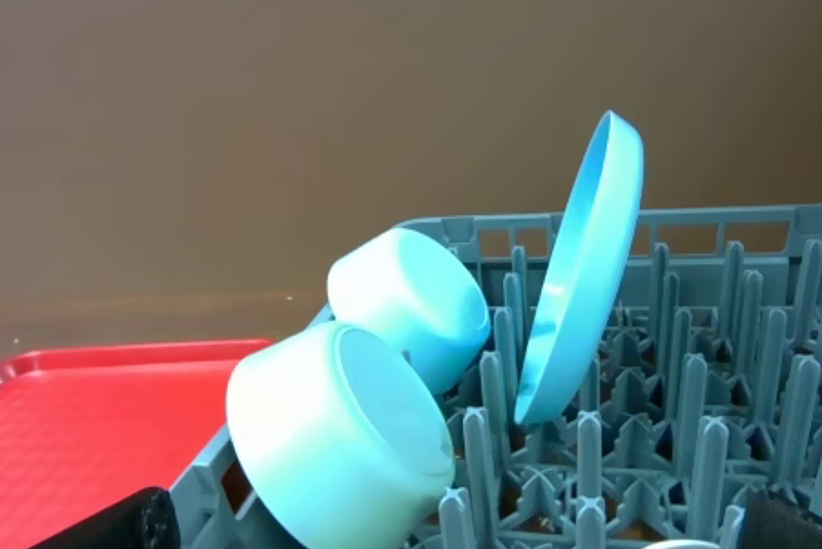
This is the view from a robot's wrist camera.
Question: Need depth of the pale blue bowl at (593,247) from the camera. Use centimeters. Tell me briefly.
Answer: 26.8 centimeters, roughly.

Question: From the wrist camera view, is the pale blue bowl at (593,247) on the gripper's left side? Return a boolean.
Answer: False

